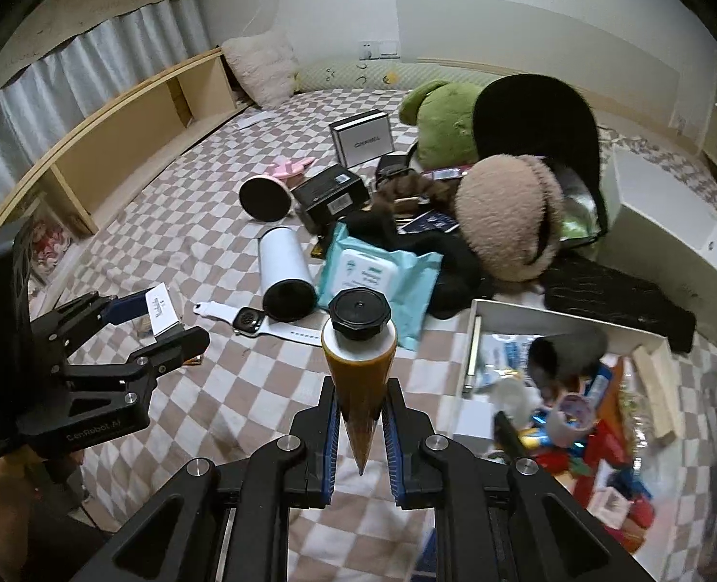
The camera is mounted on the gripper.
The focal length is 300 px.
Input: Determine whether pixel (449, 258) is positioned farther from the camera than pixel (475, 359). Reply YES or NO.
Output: YES.
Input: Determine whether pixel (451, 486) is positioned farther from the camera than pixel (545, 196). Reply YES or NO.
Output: NO.
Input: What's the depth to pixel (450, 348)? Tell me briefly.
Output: Depth: 12.1 inches.
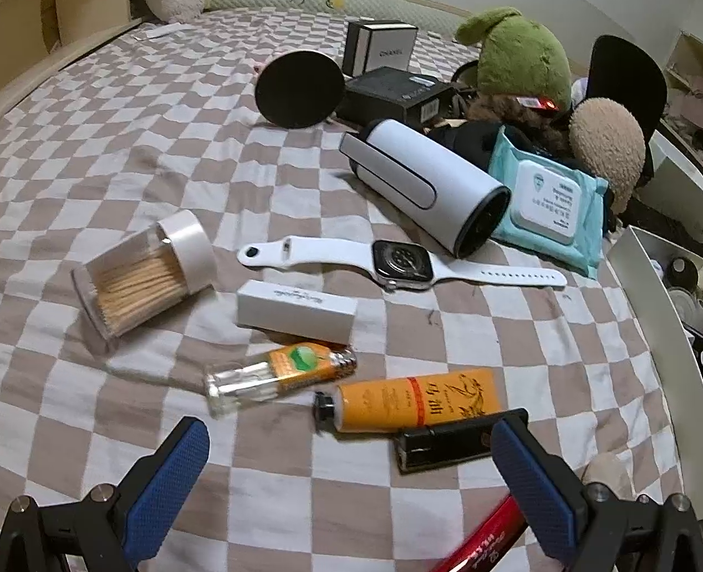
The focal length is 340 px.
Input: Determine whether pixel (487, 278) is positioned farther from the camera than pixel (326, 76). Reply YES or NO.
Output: NO.
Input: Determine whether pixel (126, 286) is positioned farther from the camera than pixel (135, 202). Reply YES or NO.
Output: NO.
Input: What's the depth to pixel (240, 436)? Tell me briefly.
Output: Depth: 5.9 inches.
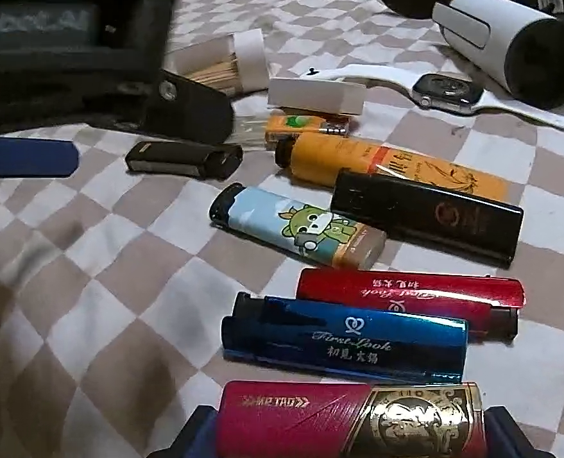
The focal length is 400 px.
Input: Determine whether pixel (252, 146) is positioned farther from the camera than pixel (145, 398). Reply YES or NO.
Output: YES.
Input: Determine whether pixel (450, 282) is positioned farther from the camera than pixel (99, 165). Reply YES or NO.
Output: NO.
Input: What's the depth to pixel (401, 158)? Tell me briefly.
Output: Depth: 7.0 inches.
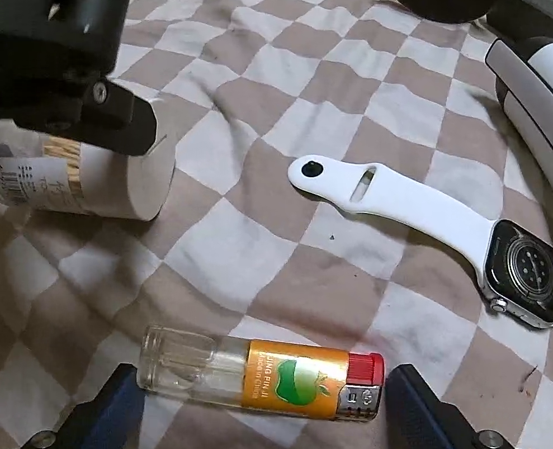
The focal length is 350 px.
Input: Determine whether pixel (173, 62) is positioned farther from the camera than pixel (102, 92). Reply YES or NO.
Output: YES.
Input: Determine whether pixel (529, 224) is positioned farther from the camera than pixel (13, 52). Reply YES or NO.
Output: YES.
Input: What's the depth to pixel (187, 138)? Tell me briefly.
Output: Depth: 6.4 inches.
